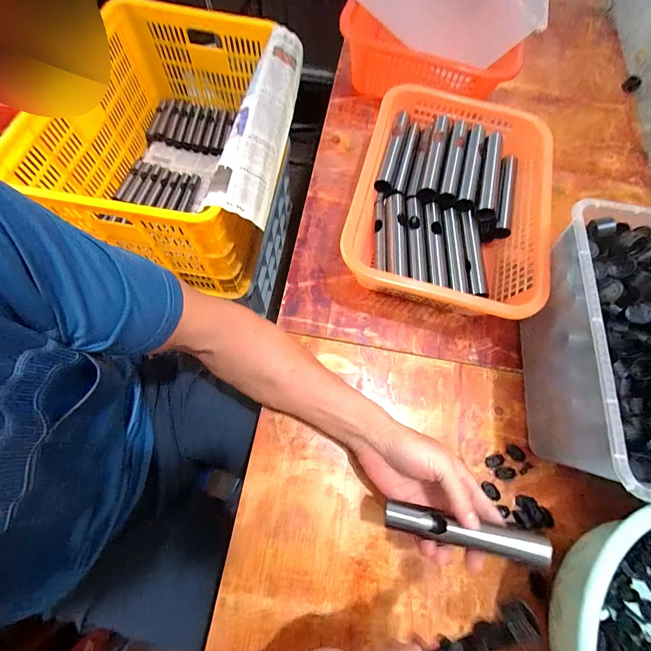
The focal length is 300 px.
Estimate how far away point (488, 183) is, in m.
0.431
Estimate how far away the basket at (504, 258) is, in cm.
44.2
